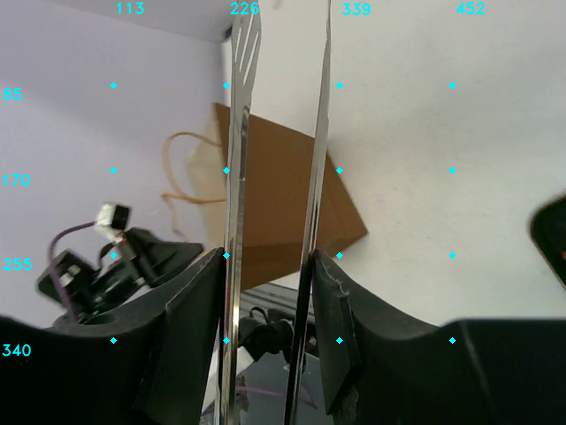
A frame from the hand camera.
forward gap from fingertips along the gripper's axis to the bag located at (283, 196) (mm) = 267
